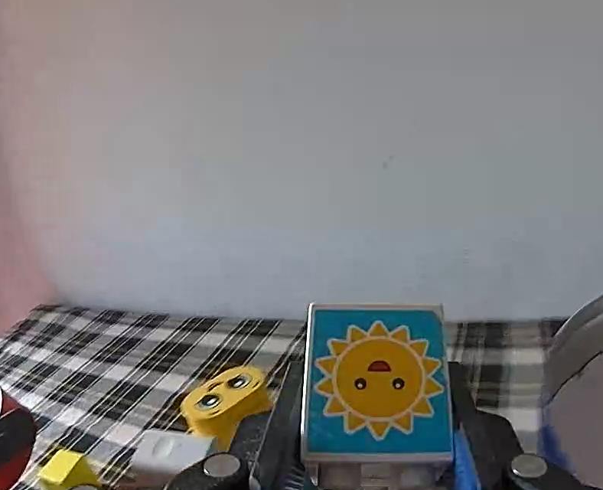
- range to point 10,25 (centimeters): 43.8
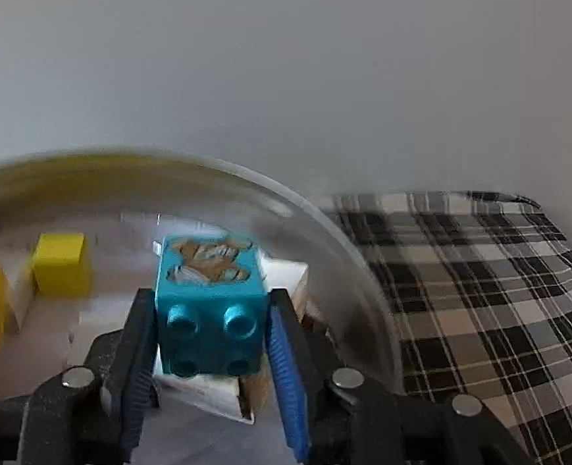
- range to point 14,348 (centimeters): 15.6
